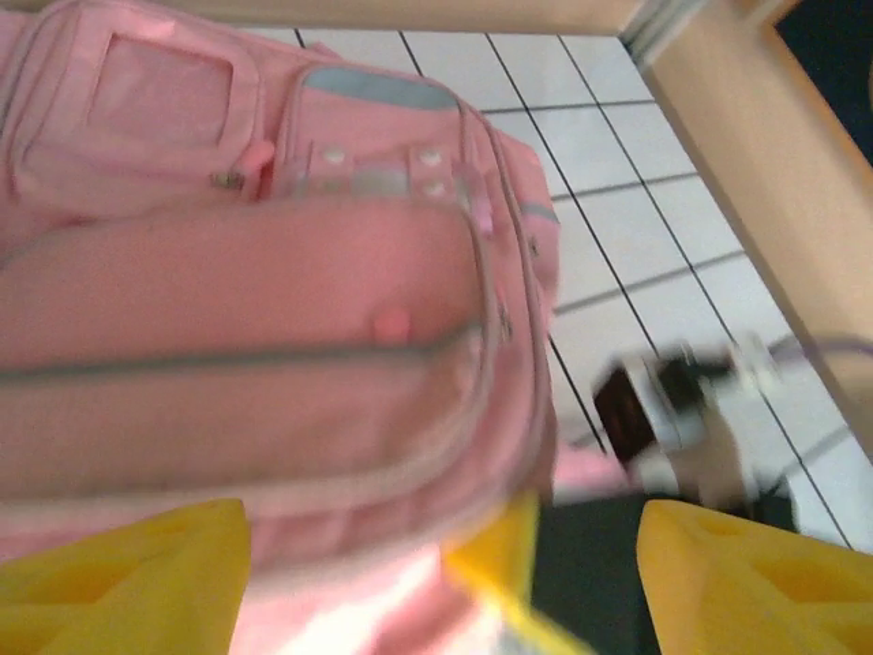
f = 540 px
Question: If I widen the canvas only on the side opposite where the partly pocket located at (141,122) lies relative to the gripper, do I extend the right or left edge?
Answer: right

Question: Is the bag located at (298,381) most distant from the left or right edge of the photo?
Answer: right

